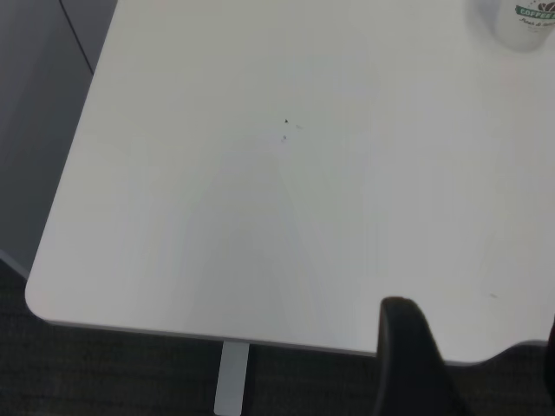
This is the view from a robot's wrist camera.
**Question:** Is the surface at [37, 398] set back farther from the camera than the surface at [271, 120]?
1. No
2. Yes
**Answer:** 2. Yes

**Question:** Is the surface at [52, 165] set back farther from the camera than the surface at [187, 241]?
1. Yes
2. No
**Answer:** 1. Yes

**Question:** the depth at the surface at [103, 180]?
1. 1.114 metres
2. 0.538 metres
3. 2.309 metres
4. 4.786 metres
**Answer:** 2. 0.538 metres

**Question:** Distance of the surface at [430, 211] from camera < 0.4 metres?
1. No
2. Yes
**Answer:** 1. No

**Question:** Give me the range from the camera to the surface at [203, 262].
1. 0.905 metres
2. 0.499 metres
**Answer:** 2. 0.499 metres

